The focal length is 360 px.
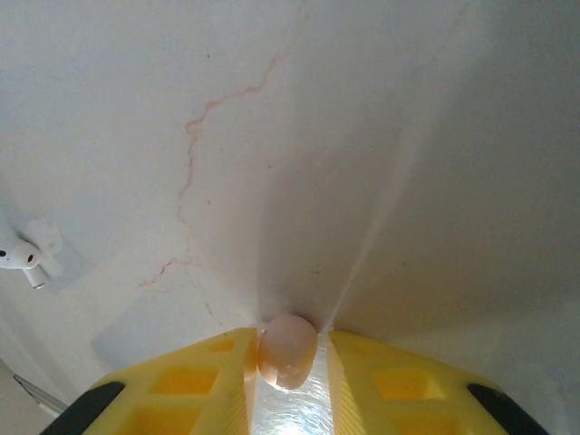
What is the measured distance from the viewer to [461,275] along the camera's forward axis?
0.201ft

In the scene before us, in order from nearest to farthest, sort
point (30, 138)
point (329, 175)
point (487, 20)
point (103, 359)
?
point (487, 20), point (329, 175), point (30, 138), point (103, 359)

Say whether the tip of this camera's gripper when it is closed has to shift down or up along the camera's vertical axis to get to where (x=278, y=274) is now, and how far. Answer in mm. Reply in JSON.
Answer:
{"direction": "up", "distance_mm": 20}

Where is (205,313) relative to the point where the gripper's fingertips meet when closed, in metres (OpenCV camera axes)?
(-0.029, -0.002, 0.025)

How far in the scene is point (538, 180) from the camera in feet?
0.156

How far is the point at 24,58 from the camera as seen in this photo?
0.308ft

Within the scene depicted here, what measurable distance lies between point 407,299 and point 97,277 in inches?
5.30

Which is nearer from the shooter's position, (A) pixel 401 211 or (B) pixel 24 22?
(A) pixel 401 211

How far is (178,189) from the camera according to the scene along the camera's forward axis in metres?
0.090

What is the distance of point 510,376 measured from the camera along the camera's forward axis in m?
0.067

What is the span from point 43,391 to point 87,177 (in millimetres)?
575

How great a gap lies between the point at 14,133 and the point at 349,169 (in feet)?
0.397

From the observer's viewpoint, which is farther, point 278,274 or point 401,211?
point 278,274

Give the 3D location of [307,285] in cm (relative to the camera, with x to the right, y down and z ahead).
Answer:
(0.5, 1.6, 8.4)

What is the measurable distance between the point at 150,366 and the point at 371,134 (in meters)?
0.060

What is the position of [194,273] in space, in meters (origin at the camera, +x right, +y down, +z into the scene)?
(-0.028, 0.017, 0.108)

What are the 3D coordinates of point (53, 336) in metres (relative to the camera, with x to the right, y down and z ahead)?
(-0.181, 0.092, 0.272)

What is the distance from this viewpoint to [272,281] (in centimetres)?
9.0

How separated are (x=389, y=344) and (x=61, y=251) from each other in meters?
0.148

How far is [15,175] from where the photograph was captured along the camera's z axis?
139mm

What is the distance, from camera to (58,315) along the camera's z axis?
0.227 metres

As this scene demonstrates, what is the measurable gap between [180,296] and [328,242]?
6.9cm

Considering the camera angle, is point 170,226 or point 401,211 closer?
point 401,211

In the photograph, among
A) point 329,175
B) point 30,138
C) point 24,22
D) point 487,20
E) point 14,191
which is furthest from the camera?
point 14,191

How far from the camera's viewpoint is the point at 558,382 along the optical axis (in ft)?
0.206

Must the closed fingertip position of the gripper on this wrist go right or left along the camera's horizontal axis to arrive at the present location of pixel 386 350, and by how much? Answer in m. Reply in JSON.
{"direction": "right", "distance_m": 0.020}

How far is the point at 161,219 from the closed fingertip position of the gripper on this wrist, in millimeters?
50
